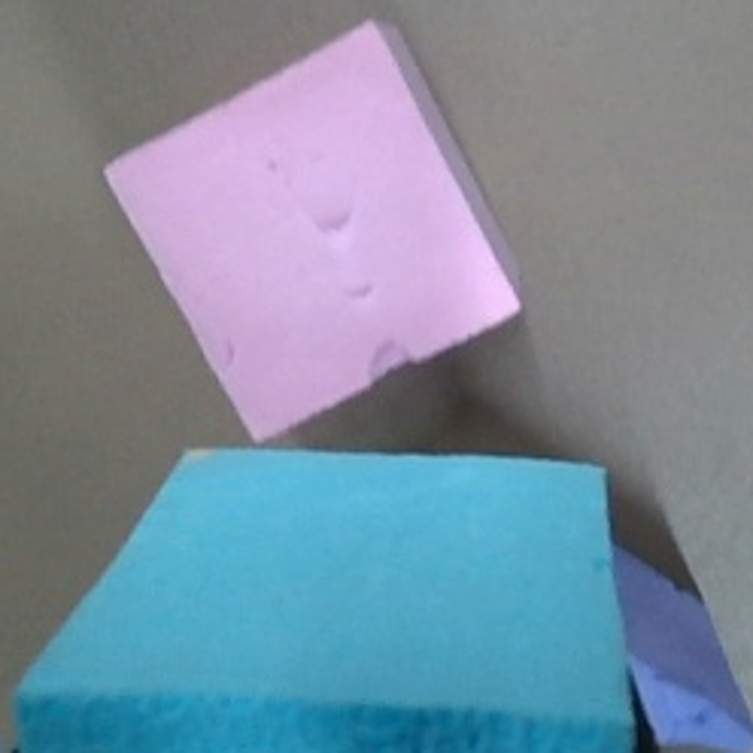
Turn the image a quarter turn anticlockwise: which of the light blue block at (329, 733) or the pink block at (317, 229) is then nearer the right-hand edge?
The light blue block.

Assuming the pink block at (317, 229) and the light blue block at (329, 733) were identical in real size, which would cover more pixels, the light blue block at (329, 733) or the pink block at (317, 229)?
The light blue block.

To make 'the pink block at (317, 229) is ___ the camera than the light blue block at (329, 733)' false, which would you put in the blank, farther from or closer to?
Closer to.

